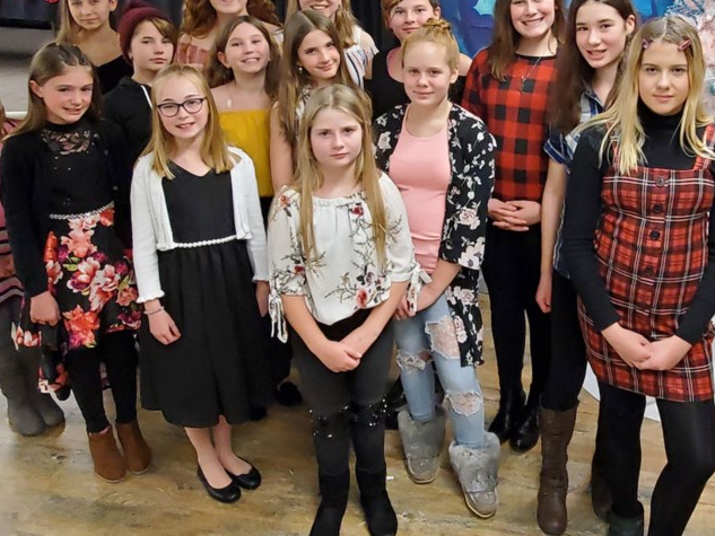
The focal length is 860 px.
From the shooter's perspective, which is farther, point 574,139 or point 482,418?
point 482,418

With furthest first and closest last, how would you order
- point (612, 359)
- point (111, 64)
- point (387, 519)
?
1. point (111, 64)
2. point (387, 519)
3. point (612, 359)

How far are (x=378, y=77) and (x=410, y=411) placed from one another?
910 mm

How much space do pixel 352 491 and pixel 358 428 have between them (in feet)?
1.04

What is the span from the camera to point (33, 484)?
2439mm

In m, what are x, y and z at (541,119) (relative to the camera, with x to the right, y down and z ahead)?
(0.43, -0.35, 2.04)

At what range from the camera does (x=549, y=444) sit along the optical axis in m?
2.14

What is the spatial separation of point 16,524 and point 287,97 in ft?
4.43

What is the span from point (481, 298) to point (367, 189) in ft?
5.42

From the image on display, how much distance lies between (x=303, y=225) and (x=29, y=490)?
1.21 m

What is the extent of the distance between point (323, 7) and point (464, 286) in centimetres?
86

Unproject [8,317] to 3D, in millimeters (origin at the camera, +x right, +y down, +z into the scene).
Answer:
(-1043, 148, 2534)

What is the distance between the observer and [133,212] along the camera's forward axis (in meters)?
2.04

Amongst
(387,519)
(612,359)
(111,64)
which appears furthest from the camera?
(111,64)

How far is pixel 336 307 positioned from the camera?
6.43ft

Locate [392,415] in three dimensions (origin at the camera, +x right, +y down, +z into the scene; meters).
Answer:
(0.11, 0.46, 2.66)

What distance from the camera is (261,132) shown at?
7.29ft

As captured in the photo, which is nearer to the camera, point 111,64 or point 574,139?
point 574,139

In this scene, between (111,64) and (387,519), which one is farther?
(111,64)

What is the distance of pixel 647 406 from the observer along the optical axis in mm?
2749

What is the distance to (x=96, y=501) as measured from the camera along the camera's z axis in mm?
2355

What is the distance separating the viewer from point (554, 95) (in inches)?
77.0

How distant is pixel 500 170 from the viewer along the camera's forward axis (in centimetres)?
211
